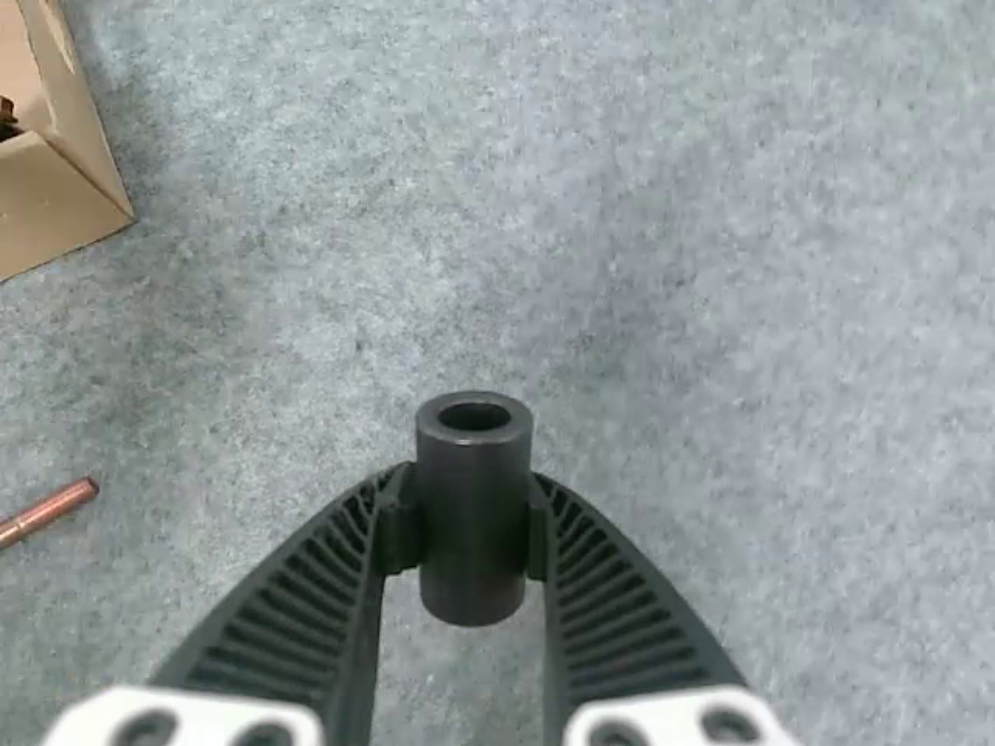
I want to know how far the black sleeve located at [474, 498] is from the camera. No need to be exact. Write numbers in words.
One hundred thirteen millimetres
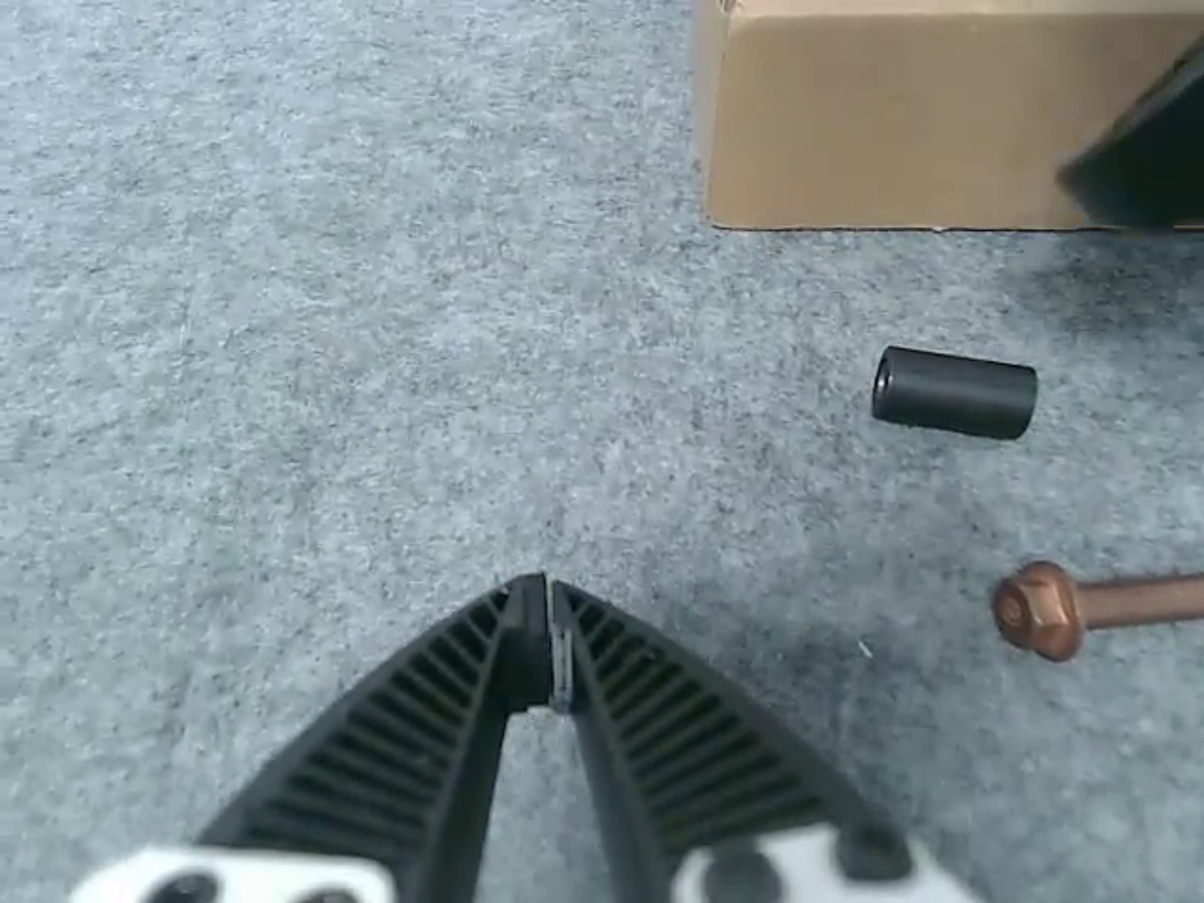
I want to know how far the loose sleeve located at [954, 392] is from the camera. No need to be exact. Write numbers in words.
Two hundred three millimetres
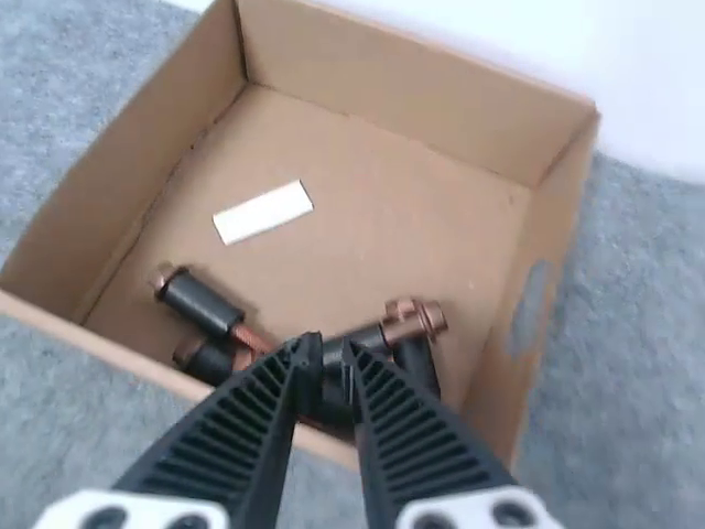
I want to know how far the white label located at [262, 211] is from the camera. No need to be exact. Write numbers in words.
Two hundred sixty-eight millimetres
